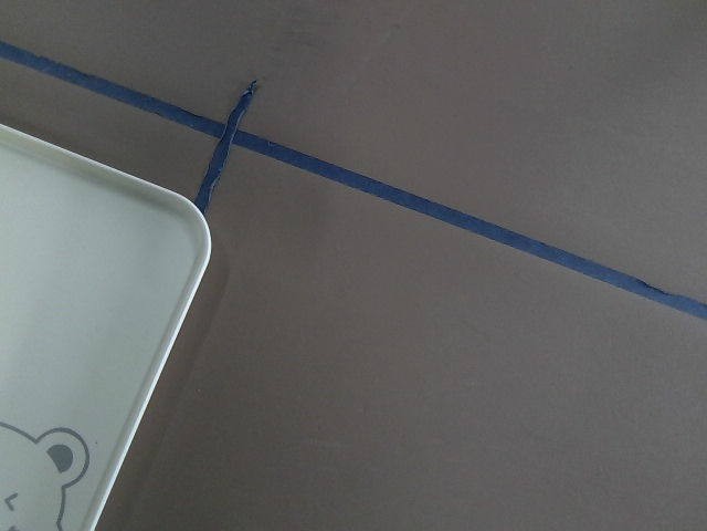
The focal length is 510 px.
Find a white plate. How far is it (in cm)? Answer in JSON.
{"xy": [104, 249], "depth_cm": 31.9}
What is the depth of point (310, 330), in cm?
32.6
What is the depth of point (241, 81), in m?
0.34
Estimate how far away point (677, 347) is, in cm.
33.9
